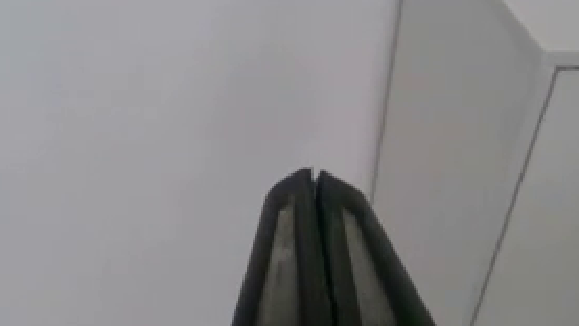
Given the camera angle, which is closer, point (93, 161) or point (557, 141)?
point (557, 141)

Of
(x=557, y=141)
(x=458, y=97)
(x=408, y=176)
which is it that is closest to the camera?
(x=557, y=141)

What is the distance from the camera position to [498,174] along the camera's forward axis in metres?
0.50

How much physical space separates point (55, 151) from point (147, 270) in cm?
21.9

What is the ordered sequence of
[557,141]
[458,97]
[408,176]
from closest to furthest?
[557,141] < [458,97] < [408,176]

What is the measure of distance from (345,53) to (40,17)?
1.075 feet

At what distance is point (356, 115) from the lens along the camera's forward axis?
2.680 feet

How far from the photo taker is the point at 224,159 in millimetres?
825

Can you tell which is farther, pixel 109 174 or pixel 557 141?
pixel 109 174

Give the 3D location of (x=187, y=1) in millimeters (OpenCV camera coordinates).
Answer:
(-108, -167, 712)

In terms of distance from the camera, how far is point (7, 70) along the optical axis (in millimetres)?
720

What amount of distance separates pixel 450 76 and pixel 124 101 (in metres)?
0.36

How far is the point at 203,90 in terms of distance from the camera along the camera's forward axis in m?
0.77

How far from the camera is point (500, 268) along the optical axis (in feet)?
1.74

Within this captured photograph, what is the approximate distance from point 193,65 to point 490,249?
388mm

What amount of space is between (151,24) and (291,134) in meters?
0.21

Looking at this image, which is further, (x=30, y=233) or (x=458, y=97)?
(x=30, y=233)

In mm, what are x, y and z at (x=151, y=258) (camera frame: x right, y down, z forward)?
(-189, 129, 898)

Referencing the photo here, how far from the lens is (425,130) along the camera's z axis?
0.67 meters

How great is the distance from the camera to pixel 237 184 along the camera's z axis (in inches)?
33.38

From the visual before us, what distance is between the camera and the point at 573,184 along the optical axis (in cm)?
48.9

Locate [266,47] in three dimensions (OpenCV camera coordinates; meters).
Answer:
(-0.028, -0.125, 0.751)

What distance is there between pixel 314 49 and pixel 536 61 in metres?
0.36
